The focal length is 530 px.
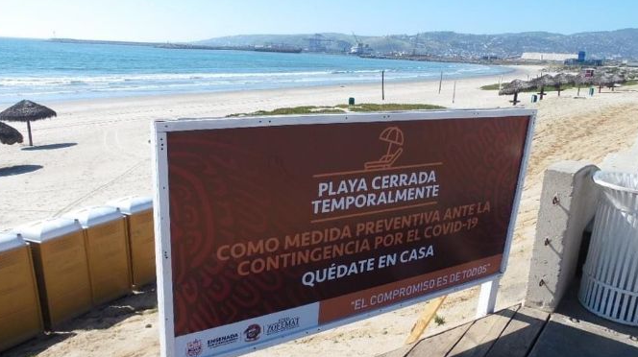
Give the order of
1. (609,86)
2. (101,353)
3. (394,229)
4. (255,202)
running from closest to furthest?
(255,202) < (394,229) < (101,353) < (609,86)

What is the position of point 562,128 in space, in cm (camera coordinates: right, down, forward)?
(799, -165, 1736)

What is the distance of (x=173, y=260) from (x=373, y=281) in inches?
46.3

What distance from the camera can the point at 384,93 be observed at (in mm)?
47797

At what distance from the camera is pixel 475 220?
3192 millimetres

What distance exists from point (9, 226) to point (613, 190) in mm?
10633

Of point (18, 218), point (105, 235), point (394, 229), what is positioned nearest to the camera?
point (394, 229)

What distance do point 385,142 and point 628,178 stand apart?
6.57 feet

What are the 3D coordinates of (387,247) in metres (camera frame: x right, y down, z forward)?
(0.37, 0.37, 2.86)

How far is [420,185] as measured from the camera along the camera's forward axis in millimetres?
2840

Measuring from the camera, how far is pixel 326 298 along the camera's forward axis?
2730 mm

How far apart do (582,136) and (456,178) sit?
14.2 meters

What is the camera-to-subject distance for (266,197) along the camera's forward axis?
2.33 meters

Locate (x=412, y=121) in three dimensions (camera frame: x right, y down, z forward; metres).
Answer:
(0.48, -0.29, 2.71)

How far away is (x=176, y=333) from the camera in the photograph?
7.50 ft

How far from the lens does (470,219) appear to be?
317cm

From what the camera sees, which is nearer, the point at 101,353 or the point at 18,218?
the point at 101,353

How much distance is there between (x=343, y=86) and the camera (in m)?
54.2

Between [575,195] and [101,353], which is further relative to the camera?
[101,353]

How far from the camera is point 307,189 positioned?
2.44 meters

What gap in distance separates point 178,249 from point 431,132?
144 centimetres

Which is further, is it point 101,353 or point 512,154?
point 101,353

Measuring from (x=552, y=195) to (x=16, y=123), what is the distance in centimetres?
2621
